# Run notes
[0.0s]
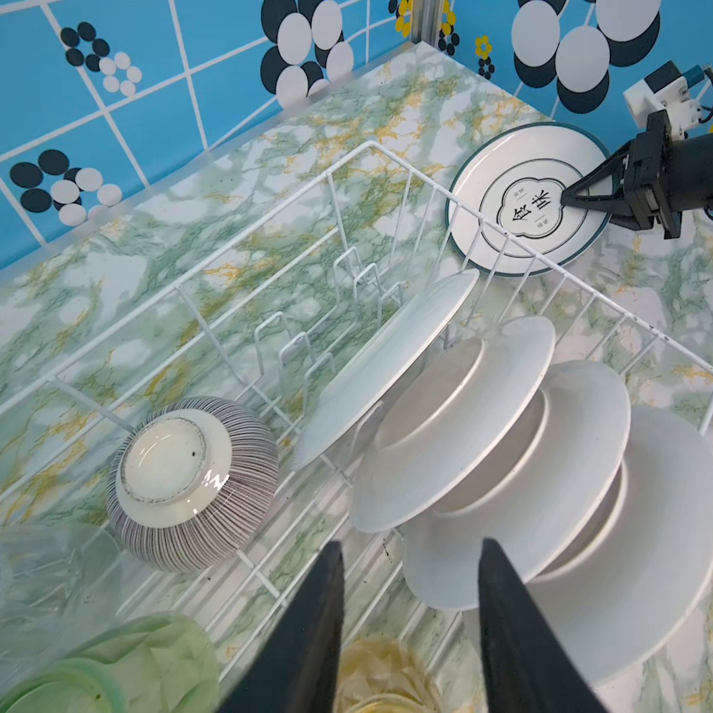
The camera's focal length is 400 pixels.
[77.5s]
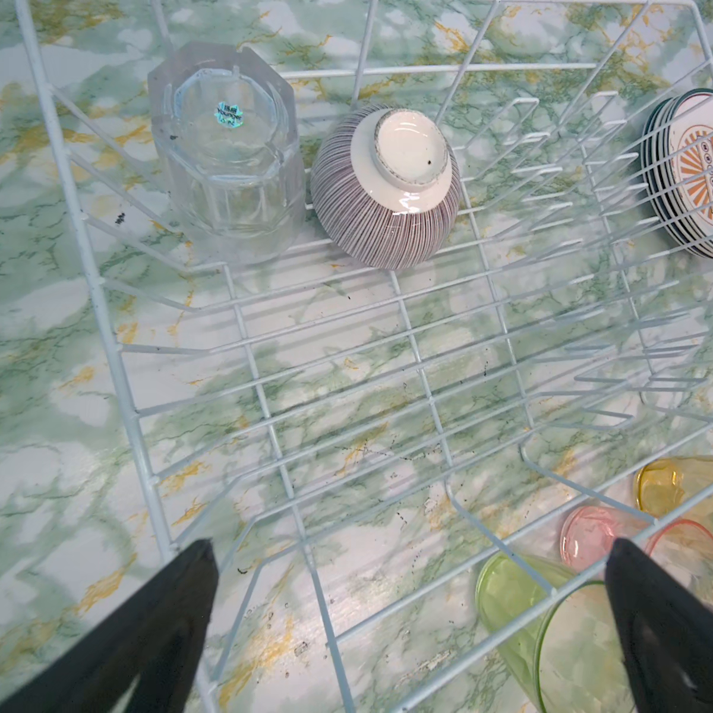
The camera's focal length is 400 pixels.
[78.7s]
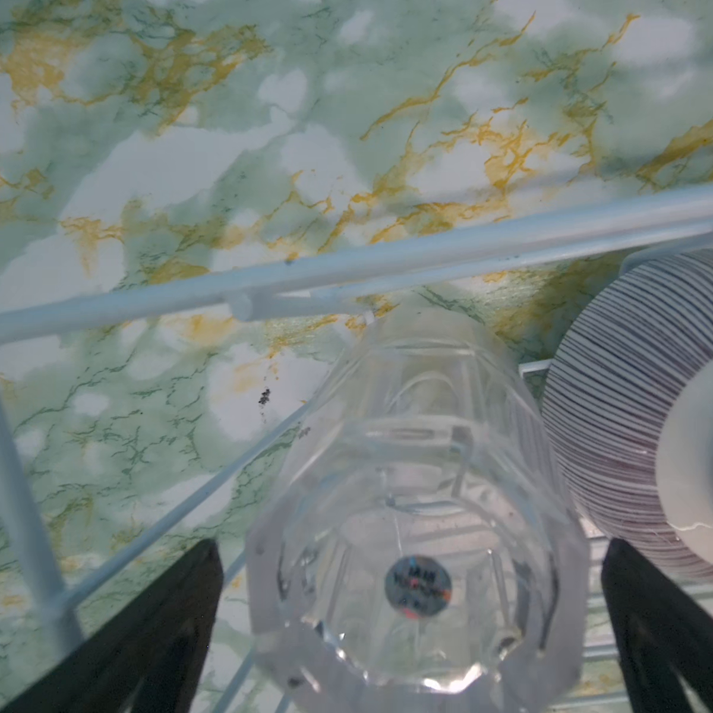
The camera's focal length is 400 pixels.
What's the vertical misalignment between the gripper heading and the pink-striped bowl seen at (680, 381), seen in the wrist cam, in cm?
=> 2.3 up
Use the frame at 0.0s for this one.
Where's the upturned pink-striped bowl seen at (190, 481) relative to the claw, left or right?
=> left
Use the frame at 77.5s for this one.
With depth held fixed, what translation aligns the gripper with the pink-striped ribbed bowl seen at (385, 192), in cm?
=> 1.2 left, then 4.8 up
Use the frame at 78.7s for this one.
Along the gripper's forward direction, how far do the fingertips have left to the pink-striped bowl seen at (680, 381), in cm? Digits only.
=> 3.4
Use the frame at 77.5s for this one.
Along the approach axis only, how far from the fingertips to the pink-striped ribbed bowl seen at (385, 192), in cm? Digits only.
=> 20.0
